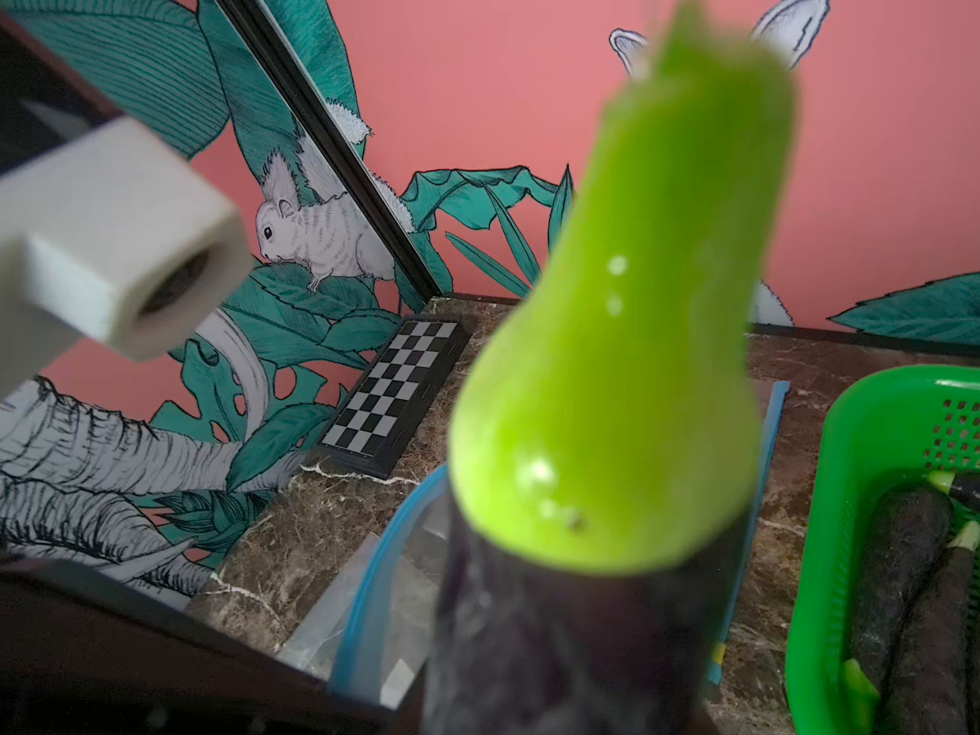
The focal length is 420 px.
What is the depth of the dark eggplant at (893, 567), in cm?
27.1
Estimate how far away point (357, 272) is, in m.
0.700
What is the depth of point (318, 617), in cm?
45.8
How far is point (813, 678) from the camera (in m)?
0.219
